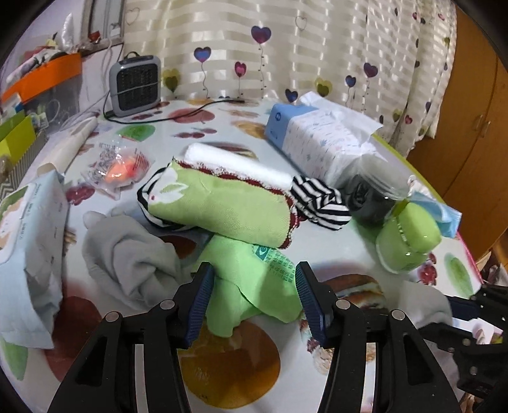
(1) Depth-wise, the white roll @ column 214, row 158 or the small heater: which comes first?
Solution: the white roll
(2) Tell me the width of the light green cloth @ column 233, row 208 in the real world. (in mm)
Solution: 42mm
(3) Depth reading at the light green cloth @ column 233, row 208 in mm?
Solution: 134mm
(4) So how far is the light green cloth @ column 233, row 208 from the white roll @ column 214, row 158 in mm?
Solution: 54mm
